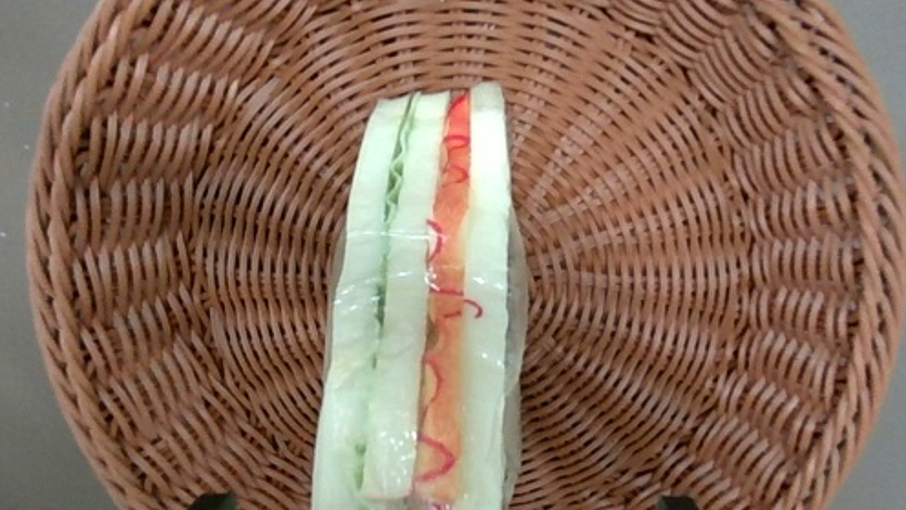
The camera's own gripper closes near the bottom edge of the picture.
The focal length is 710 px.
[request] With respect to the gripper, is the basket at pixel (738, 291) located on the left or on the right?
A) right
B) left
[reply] A
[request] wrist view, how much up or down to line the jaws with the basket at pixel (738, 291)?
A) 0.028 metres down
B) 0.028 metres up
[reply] B
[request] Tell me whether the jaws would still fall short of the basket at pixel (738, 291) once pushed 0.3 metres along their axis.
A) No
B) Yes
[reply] A
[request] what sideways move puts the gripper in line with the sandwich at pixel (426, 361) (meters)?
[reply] 0.009 metres to the left.
